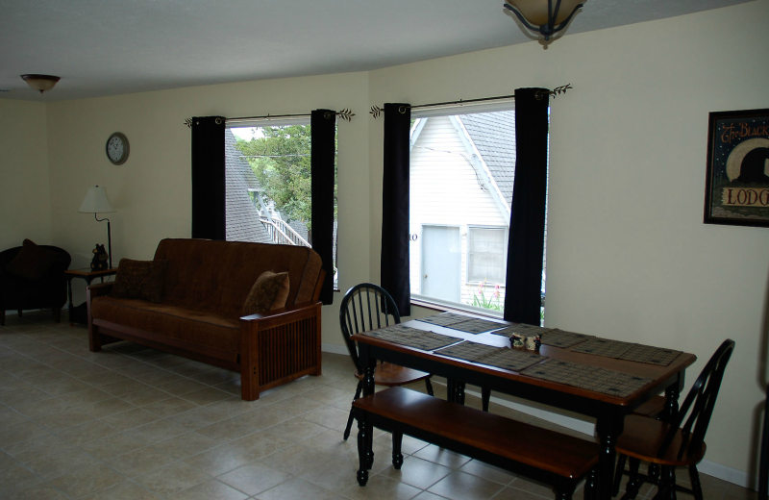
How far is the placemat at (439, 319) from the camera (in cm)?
310.0
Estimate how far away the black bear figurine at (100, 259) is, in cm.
585.9
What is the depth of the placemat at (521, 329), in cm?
283.0
